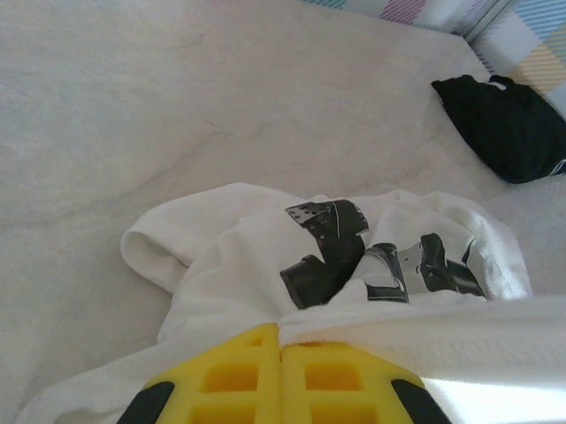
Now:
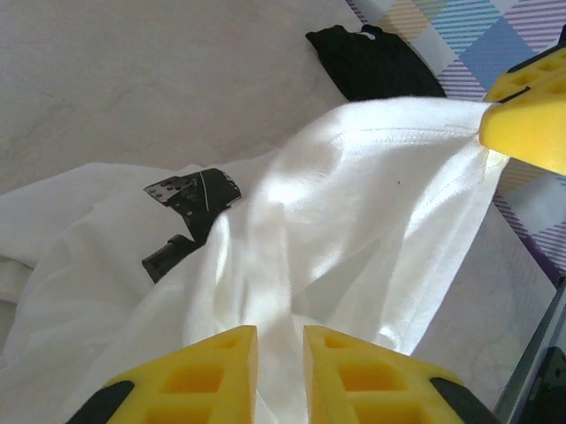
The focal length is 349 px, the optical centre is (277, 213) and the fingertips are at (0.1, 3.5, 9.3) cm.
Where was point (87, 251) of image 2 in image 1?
[235, 256]
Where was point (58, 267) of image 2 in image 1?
[210, 267]
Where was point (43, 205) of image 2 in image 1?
[200, 213]
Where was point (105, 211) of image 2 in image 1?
[250, 224]
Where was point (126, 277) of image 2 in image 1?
[264, 284]
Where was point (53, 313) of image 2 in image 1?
[203, 306]
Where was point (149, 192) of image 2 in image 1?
[290, 212]
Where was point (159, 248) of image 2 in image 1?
[294, 264]
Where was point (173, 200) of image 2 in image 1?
[309, 223]
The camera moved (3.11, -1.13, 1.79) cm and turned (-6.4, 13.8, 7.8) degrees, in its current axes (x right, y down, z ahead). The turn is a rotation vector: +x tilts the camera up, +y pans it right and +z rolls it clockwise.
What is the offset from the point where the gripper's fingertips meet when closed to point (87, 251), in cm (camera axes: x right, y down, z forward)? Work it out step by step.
In image 1: (235, 256)
Lens distortion: small
Without the rotation = (235, 256) rotated by (6.4, -13.8, -7.8) degrees = (150, 230)
Parallax in x = 150 − 87 = 63 px
Pixels from centre = 150 − 277 = -127 px
Depth = (focal length × move right − pixels from centre × move ahead) / parallax = (349 × 3.11 − (-127) × 1.79) / 63 = (1085.39 − (-227.33)) / 63 = 1312.72 / 63 = 20.8 cm
Right of the camera ≈ -11.5 cm
Down from the camera ≈ 2.3 cm
From the fingertips = (right, down, depth) − fingertips = (-11.5, 2.3, 20.8) − (0.1, 3.5, 9.3) = (-11.6, -1.2, 11.5) cm
Is that point where the fingertips would close? no
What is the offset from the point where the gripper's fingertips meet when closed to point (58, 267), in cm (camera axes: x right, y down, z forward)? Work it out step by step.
In image 1: (210, 267)
Lens distortion: small
Without the rotation = (210, 267) rotated by (6.4, -13.8, -7.8) degrees = (125, 245)
Parallax in x = 125 − 58 = 67 px
Pixels from centre = 125 − 277 = -152 px
Depth = (focal length × move right − pixels from centre × move ahead) / parallax = (349 × 3.11 − (-152) × 1.79) / 67 = (1085.39 − (-272.08)) / 67 = 1357.47 / 67 = 20.3 cm
Right of the camera ≈ -12.9 cm
Down from the camera ≈ 3.2 cm
From the fingertips = (right, down, depth) − fingertips = (-12.9, 3.2, 20.3) − (0.1, 3.5, 9.3) = (-13.0, -0.3, 11.0) cm
Is that point where the fingertips would close? no
